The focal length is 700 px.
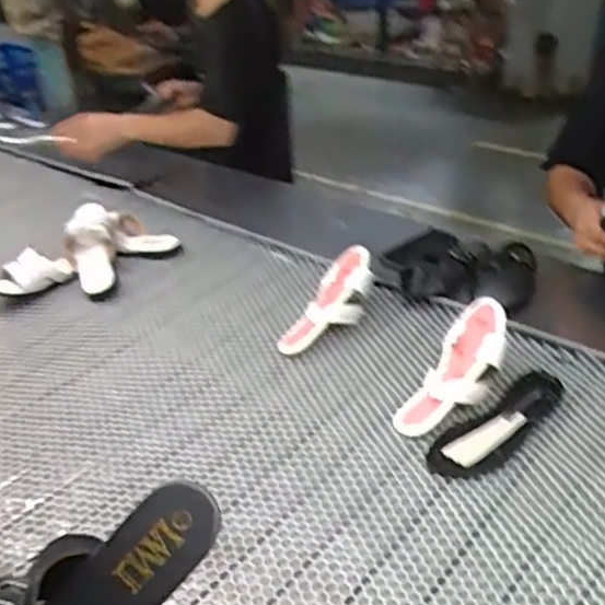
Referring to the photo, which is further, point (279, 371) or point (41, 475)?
point (279, 371)

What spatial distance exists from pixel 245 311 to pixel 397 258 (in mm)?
318

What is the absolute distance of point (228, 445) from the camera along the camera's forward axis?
3.241ft

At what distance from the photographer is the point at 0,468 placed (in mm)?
951

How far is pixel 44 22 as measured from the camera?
78.55 inches

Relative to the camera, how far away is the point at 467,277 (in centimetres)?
126.5

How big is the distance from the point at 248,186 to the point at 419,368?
818 millimetres

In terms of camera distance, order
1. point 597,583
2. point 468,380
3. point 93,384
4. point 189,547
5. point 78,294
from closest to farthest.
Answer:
point 189,547, point 597,583, point 468,380, point 93,384, point 78,294

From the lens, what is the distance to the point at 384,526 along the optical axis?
2.807 ft

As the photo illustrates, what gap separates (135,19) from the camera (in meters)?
2.39

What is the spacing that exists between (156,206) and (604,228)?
98.4 centimetres

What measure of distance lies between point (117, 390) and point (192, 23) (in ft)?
6.11

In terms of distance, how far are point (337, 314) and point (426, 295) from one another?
0.598 ft

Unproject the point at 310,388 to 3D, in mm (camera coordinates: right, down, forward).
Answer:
(12, 134, 1086)

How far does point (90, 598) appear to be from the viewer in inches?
17.27

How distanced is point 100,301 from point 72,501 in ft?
1.60

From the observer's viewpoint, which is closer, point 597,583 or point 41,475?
point 597,583

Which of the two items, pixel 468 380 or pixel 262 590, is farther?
pixel 468 380

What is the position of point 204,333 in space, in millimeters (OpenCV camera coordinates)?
(-172, 54, 1221)

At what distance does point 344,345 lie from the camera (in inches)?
45.35

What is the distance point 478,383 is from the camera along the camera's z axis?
101.0 centimetres

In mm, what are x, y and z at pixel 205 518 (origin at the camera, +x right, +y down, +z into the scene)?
(-66, 147, 475)

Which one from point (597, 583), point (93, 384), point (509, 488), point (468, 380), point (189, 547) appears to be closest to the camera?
point (189, 547)
